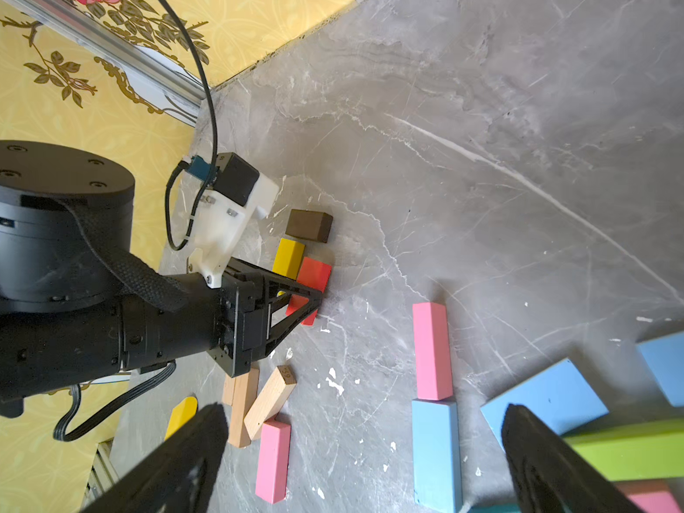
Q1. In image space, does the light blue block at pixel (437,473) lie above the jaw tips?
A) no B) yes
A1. A) no

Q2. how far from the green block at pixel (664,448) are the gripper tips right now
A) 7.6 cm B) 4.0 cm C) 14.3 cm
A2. C) 14.3 cm

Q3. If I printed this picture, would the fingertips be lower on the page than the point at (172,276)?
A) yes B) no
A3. A) yes

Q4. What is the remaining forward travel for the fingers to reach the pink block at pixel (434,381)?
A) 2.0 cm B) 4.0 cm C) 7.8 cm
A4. C) 7.8 cm

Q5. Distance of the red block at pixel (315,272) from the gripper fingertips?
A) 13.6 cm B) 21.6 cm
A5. B) 21.6 cm

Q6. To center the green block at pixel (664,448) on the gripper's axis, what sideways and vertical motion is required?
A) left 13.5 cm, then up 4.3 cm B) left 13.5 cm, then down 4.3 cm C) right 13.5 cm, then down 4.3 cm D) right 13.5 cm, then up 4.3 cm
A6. C) right 13.5 cm, then down 4.3 cm

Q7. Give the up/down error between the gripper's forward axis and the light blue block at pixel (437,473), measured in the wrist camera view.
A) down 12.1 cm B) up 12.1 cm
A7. A) down 12.1 cm

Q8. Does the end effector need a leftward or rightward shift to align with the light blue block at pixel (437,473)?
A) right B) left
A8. A) right

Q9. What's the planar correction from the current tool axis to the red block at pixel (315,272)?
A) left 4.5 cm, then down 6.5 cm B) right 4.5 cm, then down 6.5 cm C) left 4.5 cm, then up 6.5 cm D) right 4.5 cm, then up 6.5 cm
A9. A) left 4.5 cm, then down 6.5 cm

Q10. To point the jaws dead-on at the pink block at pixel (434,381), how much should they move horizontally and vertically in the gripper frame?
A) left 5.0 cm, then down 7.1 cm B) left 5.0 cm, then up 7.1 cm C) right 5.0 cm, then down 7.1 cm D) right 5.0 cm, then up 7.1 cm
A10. C) right 5.0 cm, then down 7.1 cm

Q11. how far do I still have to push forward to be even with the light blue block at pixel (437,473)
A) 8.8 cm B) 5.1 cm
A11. B) 5.1 cm

